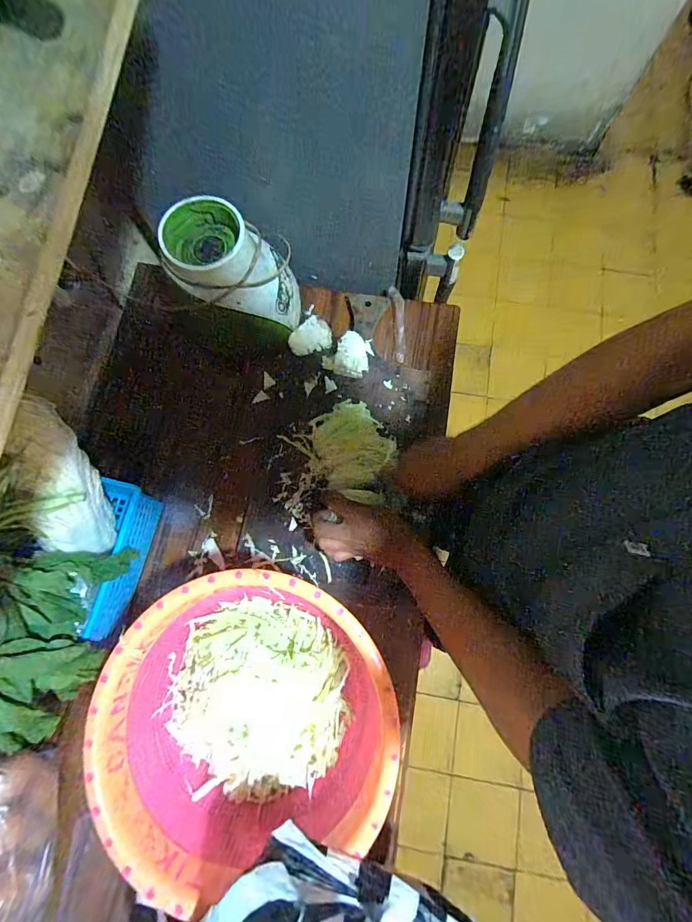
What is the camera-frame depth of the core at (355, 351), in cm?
63.5
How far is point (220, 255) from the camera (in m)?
0.524
